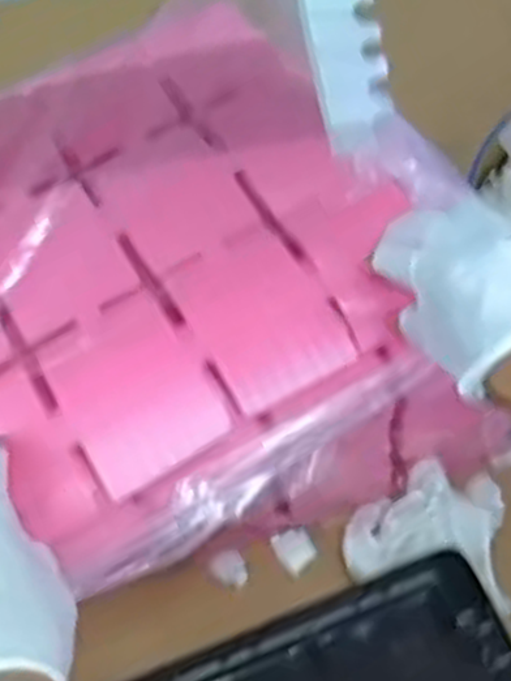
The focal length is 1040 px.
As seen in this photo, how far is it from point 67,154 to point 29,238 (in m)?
0.066

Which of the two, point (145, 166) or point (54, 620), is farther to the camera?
point (145, 166)

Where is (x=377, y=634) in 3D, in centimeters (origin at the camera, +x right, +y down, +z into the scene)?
(7.0, 16.7, 63.0)

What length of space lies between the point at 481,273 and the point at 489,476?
0.810 feet

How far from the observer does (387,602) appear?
2.092ft

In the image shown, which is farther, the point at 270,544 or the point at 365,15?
the point at 270,544

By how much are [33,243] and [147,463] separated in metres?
0.157

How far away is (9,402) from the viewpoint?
577mm

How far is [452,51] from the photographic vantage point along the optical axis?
3.330ft

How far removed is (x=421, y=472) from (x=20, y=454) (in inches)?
10.41

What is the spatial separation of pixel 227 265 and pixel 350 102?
19.3 centimetres

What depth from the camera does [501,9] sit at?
0.939 meters

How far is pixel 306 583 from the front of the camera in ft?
2.317

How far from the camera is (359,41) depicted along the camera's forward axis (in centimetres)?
40.0

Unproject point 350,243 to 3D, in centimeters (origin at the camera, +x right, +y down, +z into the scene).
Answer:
(5.5, -5.7, 60.6)

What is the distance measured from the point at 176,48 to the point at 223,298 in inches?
7.72

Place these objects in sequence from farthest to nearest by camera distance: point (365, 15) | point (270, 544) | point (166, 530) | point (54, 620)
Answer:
point (270, 544)
point (166, 530)
point (54, 620)
point (365, 15)

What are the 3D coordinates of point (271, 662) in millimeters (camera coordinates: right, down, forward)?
(10, 183, 636)

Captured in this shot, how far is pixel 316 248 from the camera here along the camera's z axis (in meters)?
0.611

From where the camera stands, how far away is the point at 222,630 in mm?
699

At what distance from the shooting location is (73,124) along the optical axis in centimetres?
66.6

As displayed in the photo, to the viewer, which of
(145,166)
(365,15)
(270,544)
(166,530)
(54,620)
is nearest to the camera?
(365,15)
